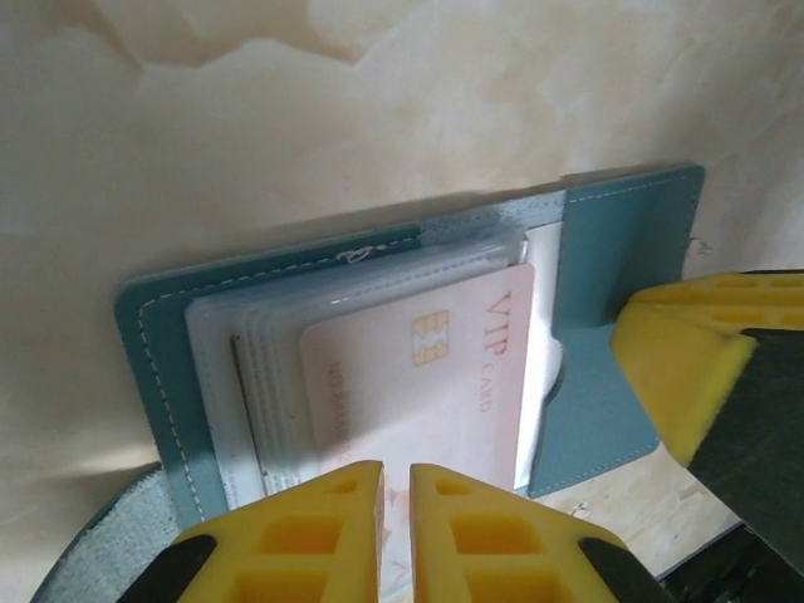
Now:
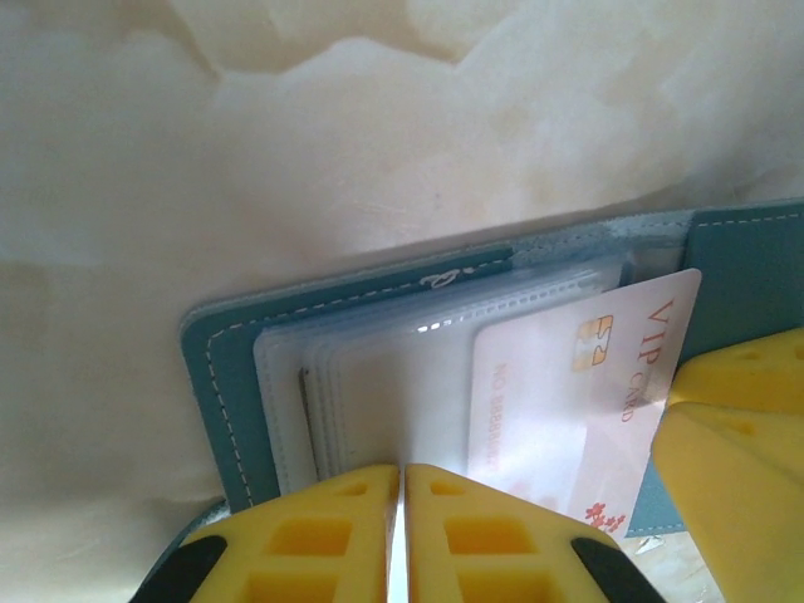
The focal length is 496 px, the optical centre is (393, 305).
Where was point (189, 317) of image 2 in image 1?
[120, 287]
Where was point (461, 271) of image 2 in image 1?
[374, 248]
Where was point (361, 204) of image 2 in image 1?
[277, 184]
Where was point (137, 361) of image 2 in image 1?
[72, 329]
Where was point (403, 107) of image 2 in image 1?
[310, 99]
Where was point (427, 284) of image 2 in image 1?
[343, 259]
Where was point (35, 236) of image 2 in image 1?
out of view
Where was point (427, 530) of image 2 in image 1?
on the gripper
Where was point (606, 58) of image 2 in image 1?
[485, 61]
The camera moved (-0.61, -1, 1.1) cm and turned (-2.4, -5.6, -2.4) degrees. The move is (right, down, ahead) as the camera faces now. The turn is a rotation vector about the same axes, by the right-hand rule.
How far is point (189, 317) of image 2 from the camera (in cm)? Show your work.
In image 1: (120, 287)
Lens distortion: small
Without the rotation = (120, 287) rotated by (2.4, 5.6, 2.4) degrees = (181, 258)
Parallax in y = 258 - 317 = -59 px
Pixels from centre = 258 - 305 = -47 px
Depth = (focal length * move down - pixels from centre * move ahead) / parallax = (496 * (-1) - (-47) * 1.1) / (-59) = (-496 - (-51.7)) / (-59) = -444.3 / (-59) = 7.5 cm
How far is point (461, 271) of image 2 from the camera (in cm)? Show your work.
In image 1: (374, 248)
Lens distortion: small
Without the rotation = (374, 248) rotated by (2.4, 5.6, 2.4) degrees = (425, 227)
Parallax in y = 227 - 271 = -44 px
Pixels from centre = 227 - 305 = -78 px
Depth = (focal length * move down - pixels from centre * move ahead) / parallax = (496 * (-1) - (-78) * 1.1) / (-44) = (-496 - (-85.8)) / (-44) = -410.2 / (-44) = 9.3 cm
